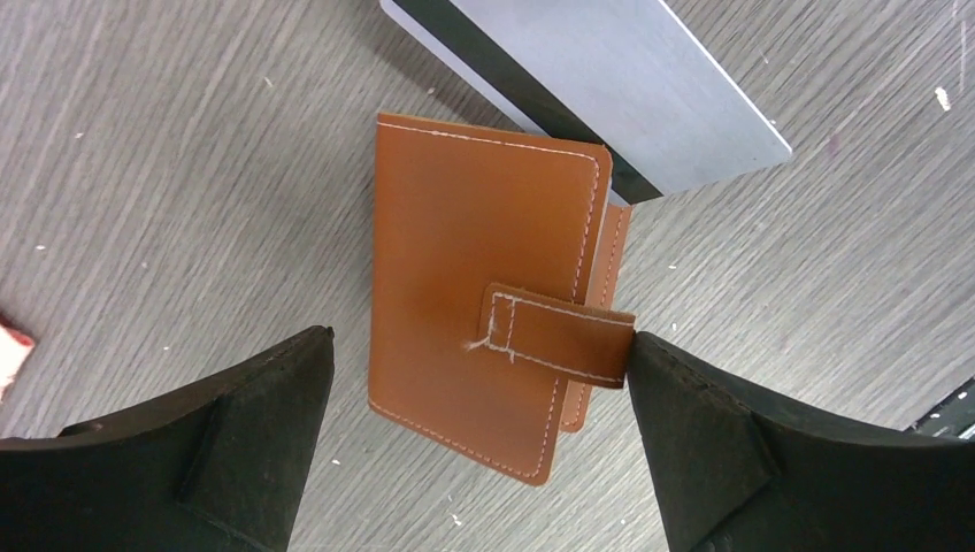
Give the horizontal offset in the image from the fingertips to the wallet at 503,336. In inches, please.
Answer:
0.3 in right
